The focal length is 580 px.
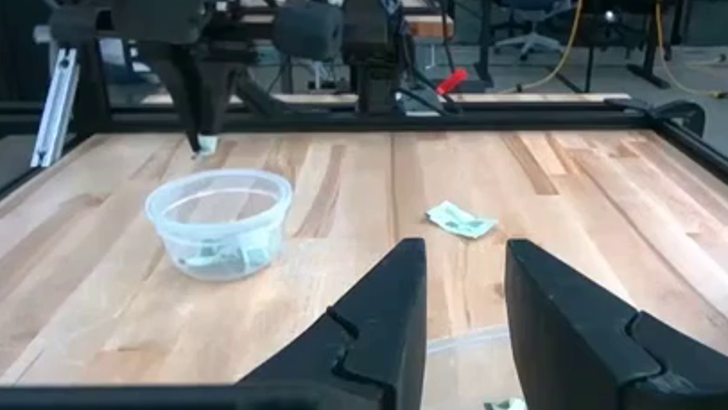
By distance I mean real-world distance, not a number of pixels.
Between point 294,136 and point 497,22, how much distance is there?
3.43 metres

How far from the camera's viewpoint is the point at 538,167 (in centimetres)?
62.8

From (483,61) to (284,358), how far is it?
3738 mm

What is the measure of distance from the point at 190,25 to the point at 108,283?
0.20 m

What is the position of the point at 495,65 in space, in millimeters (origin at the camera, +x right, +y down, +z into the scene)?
(880, -930, 3784)

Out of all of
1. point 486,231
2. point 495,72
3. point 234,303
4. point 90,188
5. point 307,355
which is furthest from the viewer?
point 495,72

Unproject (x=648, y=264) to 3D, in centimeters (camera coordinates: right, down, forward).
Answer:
(22.3, 4.7, 44.2)

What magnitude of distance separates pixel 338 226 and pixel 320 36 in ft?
0.63

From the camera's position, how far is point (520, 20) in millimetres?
3575

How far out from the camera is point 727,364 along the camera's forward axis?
61mm

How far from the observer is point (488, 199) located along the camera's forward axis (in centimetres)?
55.3

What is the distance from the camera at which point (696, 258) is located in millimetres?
448

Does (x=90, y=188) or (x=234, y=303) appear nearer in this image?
(x=234, y=303)

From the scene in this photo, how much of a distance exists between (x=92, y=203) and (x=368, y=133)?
0.32 metres

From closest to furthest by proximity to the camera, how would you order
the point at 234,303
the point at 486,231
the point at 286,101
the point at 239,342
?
1. the point at 239,342
2. the point at 234,303
3. the point at 486,231
4. the point at 286,101

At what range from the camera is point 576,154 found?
0.66 metres

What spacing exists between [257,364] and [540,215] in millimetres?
290

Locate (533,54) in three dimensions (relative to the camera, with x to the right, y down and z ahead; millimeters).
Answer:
(1204, -1067, 3999)

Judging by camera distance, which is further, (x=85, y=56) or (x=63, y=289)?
(x=85, y=56)

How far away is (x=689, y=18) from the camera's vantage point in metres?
4.06

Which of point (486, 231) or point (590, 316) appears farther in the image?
point (486, 231)

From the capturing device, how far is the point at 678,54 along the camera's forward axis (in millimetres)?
4249

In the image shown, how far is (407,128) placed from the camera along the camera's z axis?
0.74 m
